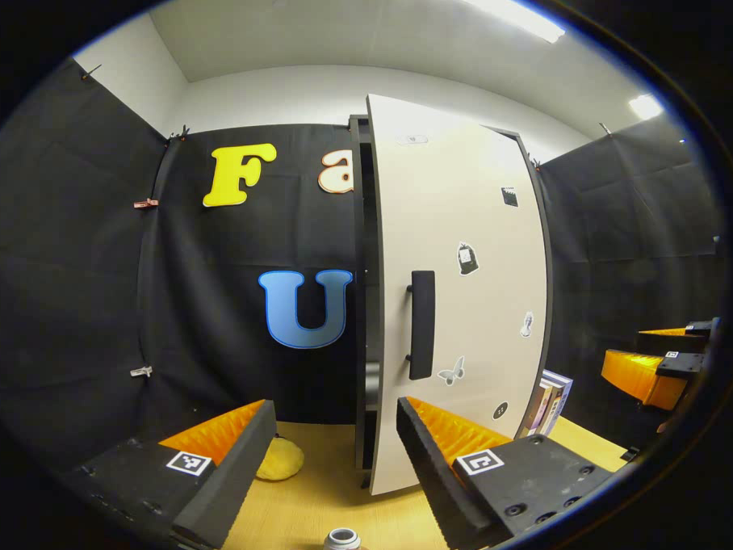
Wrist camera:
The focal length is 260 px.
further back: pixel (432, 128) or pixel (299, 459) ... pixel (299, 459)
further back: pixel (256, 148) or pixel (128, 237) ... pixel (256, 148)
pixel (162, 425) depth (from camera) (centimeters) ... 61.0
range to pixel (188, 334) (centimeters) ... 75.5
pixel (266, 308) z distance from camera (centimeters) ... 82.9
